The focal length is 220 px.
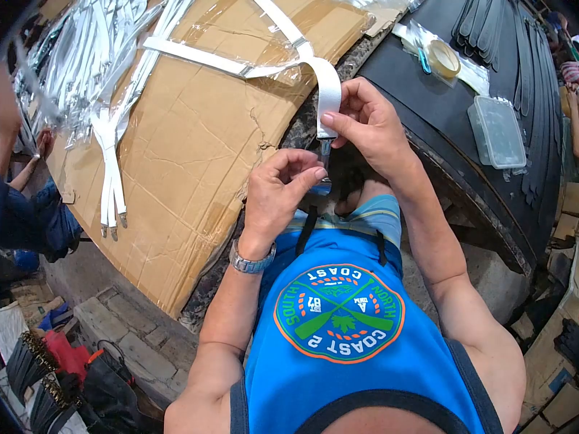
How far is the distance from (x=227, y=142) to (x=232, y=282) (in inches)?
8.92

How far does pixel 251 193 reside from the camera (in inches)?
10.64

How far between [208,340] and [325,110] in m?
0.366

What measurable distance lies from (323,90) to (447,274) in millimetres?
316

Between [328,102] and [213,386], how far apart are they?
0.348 metres

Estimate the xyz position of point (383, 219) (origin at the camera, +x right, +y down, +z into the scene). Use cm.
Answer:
(24.9, 0.6, 55.1)

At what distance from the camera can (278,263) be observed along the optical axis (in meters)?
0.493

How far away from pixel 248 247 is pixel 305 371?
0.534ft

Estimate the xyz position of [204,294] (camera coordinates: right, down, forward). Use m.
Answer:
(-0.170, 0.151, 0.398)

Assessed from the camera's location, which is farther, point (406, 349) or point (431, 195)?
point (431, 195)

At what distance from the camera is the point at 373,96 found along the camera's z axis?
199 mm

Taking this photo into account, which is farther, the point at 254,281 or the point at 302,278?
the point at 302,278

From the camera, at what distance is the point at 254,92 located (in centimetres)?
33.6

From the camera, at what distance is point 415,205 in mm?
244

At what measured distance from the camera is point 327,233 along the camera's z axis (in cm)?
50.9

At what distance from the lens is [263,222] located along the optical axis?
269 mm

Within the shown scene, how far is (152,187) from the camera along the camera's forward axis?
1.216 ft

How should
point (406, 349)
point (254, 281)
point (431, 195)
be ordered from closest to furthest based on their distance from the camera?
point (406, 349)
point (431, 195)
point (254, 281)

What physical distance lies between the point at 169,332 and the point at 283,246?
1364 mm

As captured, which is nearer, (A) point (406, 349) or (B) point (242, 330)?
(A) point (406, 349)

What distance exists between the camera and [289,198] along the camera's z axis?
0.271 meters

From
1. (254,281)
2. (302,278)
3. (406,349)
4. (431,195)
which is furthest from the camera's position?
(302,278)

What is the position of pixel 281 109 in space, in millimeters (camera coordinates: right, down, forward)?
(-13, -178, 337)
